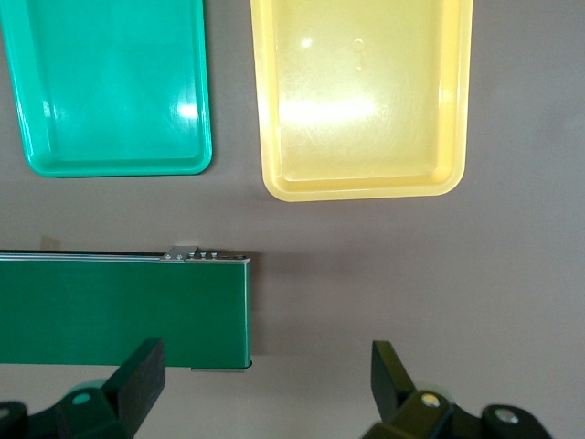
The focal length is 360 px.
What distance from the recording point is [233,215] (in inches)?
19.82

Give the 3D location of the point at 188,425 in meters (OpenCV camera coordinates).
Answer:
(-0.174, 0.337, 0.577)

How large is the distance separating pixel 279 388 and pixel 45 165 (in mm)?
473

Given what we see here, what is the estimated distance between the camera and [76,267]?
45.3 centimetres

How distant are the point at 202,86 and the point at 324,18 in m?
0.18

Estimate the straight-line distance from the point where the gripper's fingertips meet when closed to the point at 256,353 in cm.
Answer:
41.3

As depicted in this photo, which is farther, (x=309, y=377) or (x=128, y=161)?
(x=309, y=377)

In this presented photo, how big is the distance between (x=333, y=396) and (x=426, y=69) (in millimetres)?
500

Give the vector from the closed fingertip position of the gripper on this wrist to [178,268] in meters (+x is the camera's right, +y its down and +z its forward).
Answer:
(-0.137, 0.001, 0.288)

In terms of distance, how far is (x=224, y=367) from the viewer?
0.48 meters

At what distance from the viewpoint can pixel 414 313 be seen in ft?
1.74

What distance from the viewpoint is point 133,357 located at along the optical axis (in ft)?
0.43

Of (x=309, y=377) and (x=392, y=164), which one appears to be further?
(x=309, y=377)

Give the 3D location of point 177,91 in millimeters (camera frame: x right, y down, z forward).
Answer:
(-156, -173, 470)

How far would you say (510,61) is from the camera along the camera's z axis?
0.45m

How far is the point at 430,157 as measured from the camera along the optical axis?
0.48 meters

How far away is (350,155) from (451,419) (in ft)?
1.36

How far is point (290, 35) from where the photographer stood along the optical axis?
45.3 centimetres

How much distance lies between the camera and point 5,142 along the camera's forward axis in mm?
489

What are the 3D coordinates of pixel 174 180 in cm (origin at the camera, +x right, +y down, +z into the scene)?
(-16.9, -5.6, 49.5)

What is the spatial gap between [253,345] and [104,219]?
0.950 feet

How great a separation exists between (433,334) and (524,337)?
13.9 centimetres

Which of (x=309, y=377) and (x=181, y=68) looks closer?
(x=181, y=68)

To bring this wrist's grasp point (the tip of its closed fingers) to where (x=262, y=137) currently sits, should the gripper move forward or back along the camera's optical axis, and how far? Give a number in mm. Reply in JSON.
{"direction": "forward", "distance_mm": 296}

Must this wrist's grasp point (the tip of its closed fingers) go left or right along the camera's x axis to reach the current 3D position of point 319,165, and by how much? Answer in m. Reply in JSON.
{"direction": "right", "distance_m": 0.045}
